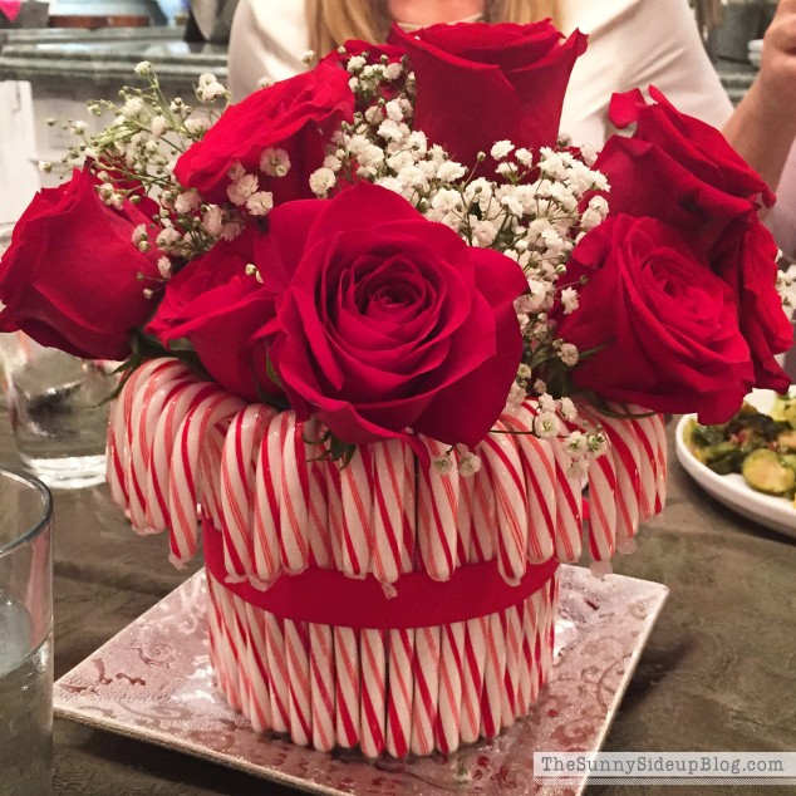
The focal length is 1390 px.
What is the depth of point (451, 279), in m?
0.397
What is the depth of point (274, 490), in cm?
42.2
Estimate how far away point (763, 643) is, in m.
0.556
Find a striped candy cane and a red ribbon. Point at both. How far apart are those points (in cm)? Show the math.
Striped candy cane: pixel (241, 489), depth ≈ 43.1 cm
Red ribbon: pixel (372, 597), depth ≈ 45.4 cm
Gap in the image plane ≈ 5.5 cm
Depth gap = 45.4 - 43.1 = 2.3 cm
Distance = √(gap in the image plane² + depth gap²) = √(5.5² + 2.3²) = 6.0 cm
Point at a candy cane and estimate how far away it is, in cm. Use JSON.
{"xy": [188, 471], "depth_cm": 43.7}
